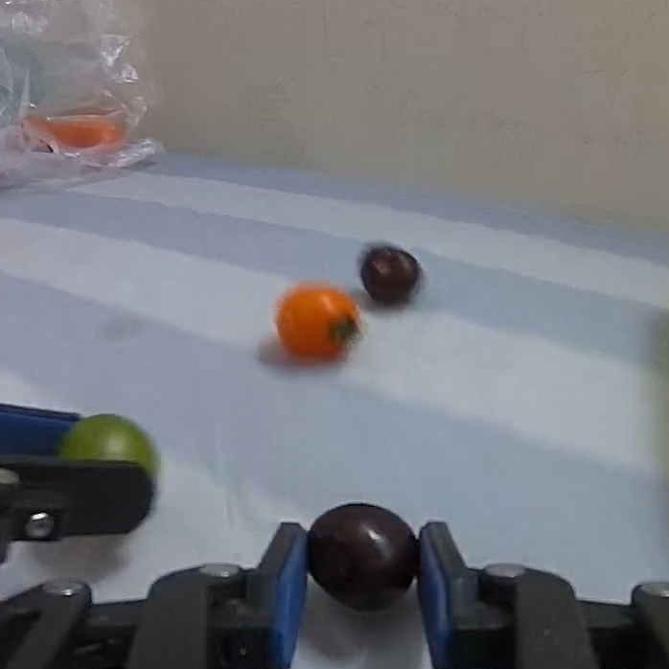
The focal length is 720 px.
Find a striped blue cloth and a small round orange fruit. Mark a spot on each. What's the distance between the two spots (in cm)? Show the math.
Striped blue cloth: pixel (548, 406), depth ≈ 23.2 cm
Small round orange fruit: pixel (319, 320), depth ≈ 24.9 cm
Offset across the image ≈ 8.2 cm
Depth offset = 24.9 − 23.2 = 1.7 cm
Straight-line distance = √(offset across the image² + depth offset²) = √(8.2² + 1.7²) = 8.4 cm
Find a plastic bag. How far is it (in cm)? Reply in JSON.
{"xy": [32, 86], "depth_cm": 50.2}
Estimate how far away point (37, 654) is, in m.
0.069
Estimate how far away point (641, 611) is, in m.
0.084
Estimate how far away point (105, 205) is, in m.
0.430
